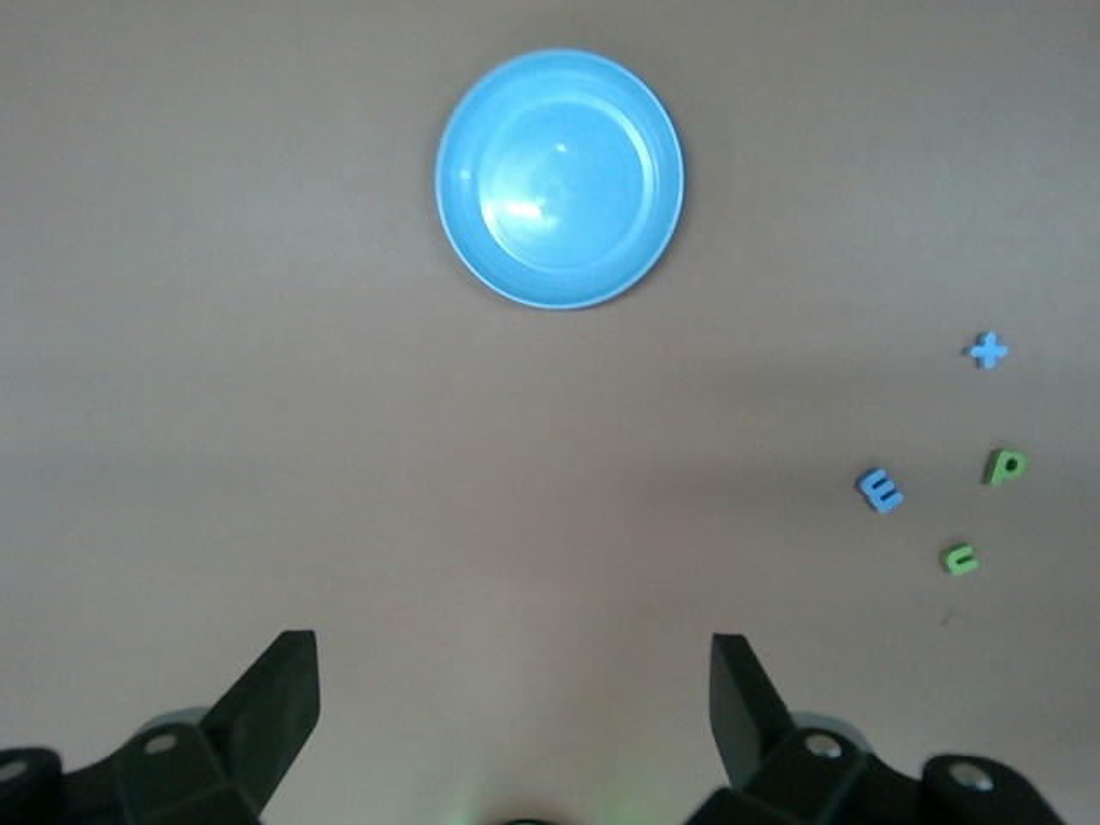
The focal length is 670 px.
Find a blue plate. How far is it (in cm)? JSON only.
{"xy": [559, 177], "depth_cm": 55.1}
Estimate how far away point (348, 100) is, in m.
0.554
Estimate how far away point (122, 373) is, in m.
0.610
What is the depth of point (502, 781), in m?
0.667
